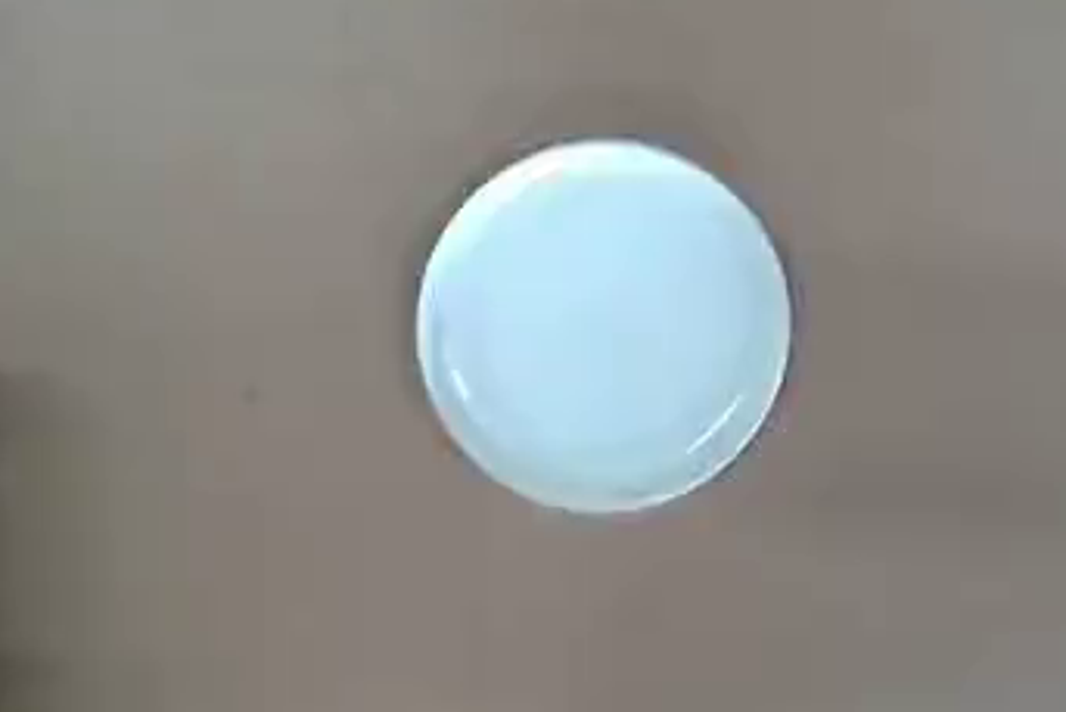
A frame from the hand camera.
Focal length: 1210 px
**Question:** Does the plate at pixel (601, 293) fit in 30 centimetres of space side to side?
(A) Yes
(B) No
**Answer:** (A) Yes

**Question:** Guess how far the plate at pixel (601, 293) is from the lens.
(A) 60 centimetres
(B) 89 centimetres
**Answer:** (A) 60 centimetres

